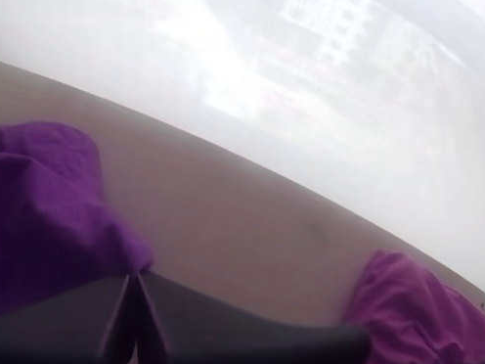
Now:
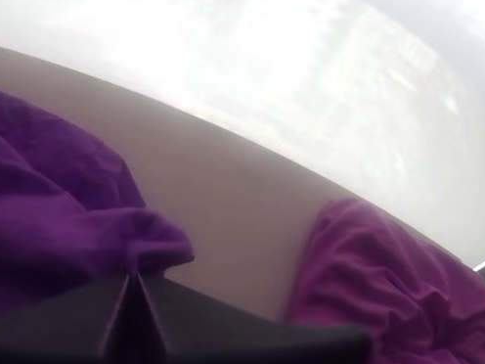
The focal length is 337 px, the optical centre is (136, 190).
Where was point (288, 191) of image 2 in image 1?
[343, 242]
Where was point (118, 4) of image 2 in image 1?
[180, 25]
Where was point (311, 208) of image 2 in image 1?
[360, 259]
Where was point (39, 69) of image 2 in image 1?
[113, 117]
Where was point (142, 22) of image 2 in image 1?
[205, 44]
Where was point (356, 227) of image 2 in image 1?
[396, 286]
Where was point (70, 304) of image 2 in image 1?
on the gripper
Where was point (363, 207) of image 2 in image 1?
[406, 265]
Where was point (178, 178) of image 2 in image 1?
[249, 236]
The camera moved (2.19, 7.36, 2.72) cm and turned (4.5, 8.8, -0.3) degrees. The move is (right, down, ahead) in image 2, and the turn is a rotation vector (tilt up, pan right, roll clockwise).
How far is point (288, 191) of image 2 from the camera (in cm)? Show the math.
Same point in image 1: (343, 242)
Lens distortion: too large to triangulate
Depth: about 27.3 cm
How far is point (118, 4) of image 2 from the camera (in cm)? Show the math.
Same point in image 1: (180, 25)
Lens distortion: too large to triangulate
Depth: about 45.7 cm
